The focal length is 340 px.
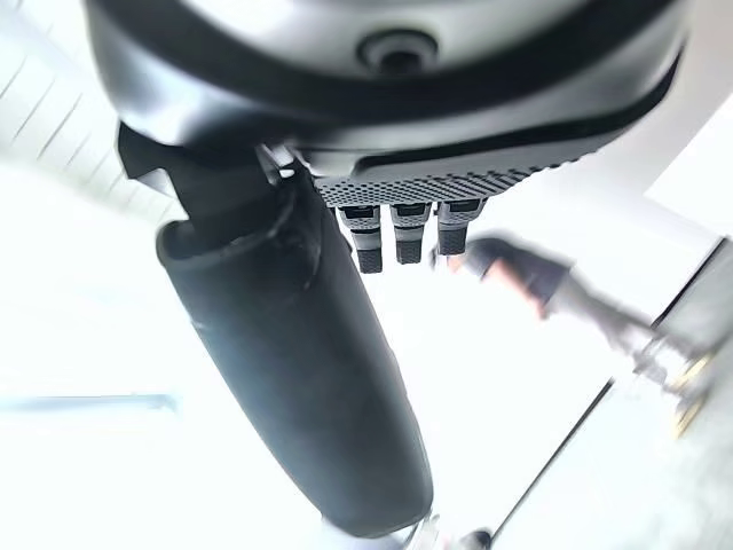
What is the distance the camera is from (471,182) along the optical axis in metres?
0.079

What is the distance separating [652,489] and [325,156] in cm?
171.8

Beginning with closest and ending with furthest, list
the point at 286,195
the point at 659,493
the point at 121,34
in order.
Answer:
the point at 121,34 → the point at 286,195 → the point at 659,493

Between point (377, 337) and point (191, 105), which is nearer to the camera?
point (191, 105)

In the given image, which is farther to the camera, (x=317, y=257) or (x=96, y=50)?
(x=317, y=257)

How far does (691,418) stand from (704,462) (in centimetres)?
22.9

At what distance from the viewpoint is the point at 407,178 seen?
3.04 inches

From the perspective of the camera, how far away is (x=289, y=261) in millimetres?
69

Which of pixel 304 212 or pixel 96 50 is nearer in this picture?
pixel 96 50

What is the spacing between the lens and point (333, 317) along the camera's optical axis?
0.233 ft

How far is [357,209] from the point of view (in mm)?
125

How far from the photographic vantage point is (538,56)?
0.142 feet

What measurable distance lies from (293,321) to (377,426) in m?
0.036

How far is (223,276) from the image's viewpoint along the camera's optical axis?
6.6 centimetres

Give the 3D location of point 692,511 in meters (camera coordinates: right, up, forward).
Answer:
(0.974, -0.674, 0.990)

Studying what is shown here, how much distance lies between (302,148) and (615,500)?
1840mm

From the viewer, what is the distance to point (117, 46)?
0.144 ft

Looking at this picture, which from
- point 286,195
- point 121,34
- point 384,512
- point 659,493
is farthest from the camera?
point 659,493

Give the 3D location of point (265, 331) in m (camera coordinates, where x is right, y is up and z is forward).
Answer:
(-0.021, -0.010, 0.072)

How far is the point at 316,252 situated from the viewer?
68 millimetres

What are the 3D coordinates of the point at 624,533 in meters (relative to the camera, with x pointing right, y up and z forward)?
(0.903, -0.864, 1.172)

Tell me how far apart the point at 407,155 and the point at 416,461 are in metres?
0.092

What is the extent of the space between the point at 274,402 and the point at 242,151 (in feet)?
0.188
